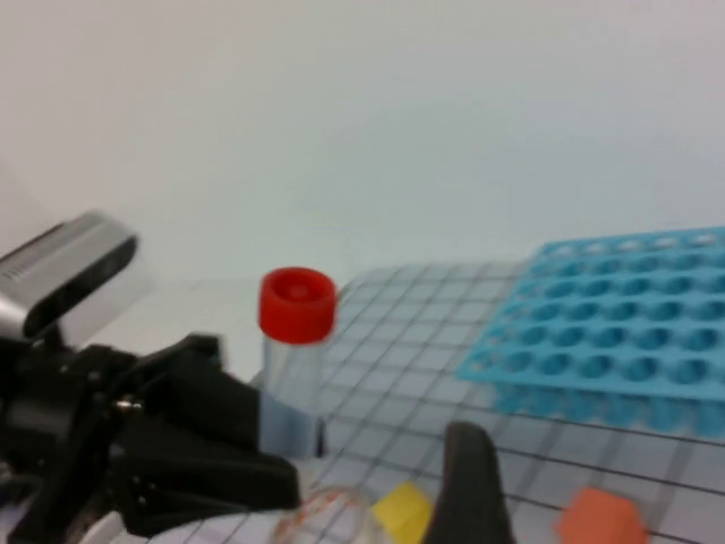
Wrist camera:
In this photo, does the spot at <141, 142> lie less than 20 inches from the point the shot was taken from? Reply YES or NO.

NO

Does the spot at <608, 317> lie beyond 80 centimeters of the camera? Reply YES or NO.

NO

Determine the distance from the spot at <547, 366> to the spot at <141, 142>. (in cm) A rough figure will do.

80 centimeters

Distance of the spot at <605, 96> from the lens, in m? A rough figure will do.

0.59 meters

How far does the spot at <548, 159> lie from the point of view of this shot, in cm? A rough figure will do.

67 centimeters

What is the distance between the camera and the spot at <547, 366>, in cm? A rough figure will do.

50 centimeters

